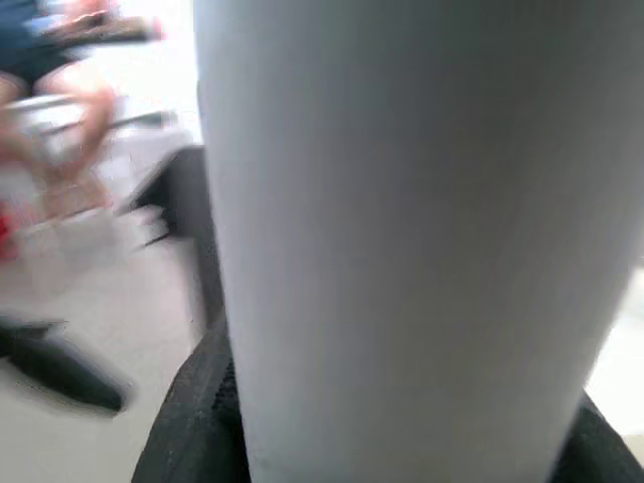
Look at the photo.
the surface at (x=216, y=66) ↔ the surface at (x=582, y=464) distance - 7.5 centimetres
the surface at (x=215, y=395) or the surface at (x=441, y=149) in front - the surface at (x=441, y=149)
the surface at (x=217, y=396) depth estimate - 6.1 centimetres
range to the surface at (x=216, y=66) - 4.3 centimetres
